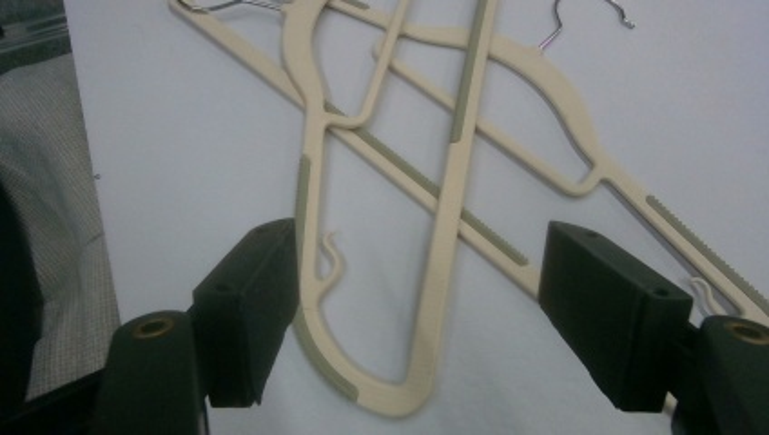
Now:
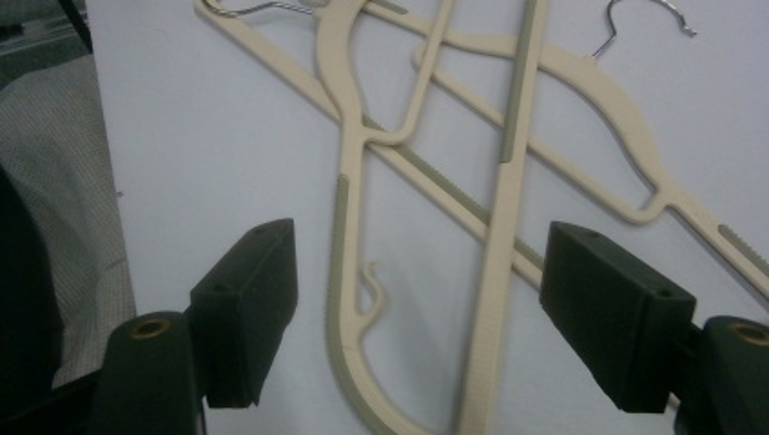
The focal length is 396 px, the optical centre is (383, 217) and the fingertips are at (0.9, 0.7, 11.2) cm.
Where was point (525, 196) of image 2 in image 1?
[473, 172]
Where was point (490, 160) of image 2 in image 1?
[441, 140]
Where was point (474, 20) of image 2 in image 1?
[431, 15]
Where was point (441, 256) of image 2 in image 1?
[394, 226]
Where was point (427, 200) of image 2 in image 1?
[382, 177]
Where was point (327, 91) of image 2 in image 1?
[292, 80]
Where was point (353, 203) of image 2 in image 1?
[314, 181]
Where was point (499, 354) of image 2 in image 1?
[446, 312]
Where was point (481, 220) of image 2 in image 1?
[431, 194]
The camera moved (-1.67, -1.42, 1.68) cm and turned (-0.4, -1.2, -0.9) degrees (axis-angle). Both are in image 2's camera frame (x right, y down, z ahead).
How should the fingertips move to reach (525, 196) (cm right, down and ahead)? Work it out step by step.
Same point in image 1: (473, 172)
Lens distortion: small
Corrected for the turn = (473, 172) rotated by (0.4, 1.2, 0.9) degrees = (483, 170)
Shift in x = 483 - 525 = -42 px
Pixels from centre = 483 - 383 = 100 px
Depth = (focal length * move right - pixels from centre * move ahead) / shift = (396 * (-1.67) - 100 * 1.68) / (-42) = (-661.32 - 168) / (-42) = -829.32 / (-42) = 19.7 cm
Right of the camera = (x - centre x) * depth / focal length = (525 - 383) * 19.7 / 396 = 7.1 cm
Down from the camera = (y - centre y) * depth / focal length = (196 - 217) * 19.7 / 396 = -1.0 cm
From the fingertips = (right, down, depth) - fingertips = (7.1, -1.0, 19.7) - (0.9, 0.7, 11.2) = (6.2, -1.7, 8.5) cm
Between the fingers? no
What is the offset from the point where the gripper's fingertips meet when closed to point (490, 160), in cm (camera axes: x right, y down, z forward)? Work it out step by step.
Same point in image 1: (441, 140)
Lens distortion: small
Corrected for the turn = (441, 140) rotated by (0.4, 1.2, 0.9) degrees = (451, 138)
Shift in x = 451 - 490 = -39 px
Pixels from centre = 451 - 383 = 68 px
Depth = (focal length * move right - pixels from centre * move ahead) / shift = (396 * (-1.67) - 68 * 1.68) / (-39) = (-661.32 - 114.24) / (-39) = -775.56 / (-39) = 19.9 cm
Right of the camera = (x - centre x) * depth / focal length = (490 - 383) * 19.9 / 396 = 5.4 cm
Down from the camera = (y - centre y) * depth / focal length = (160 - 217) * 19.9 / 396 = -2.9 cm
From the fingertips = (right, down, depth) - fingertips = (5.4, -2.9, 19.9) - (0.9, 0.7, 11.2) = (4.5, -3.6, 8.7) cm
Between the fingers? no
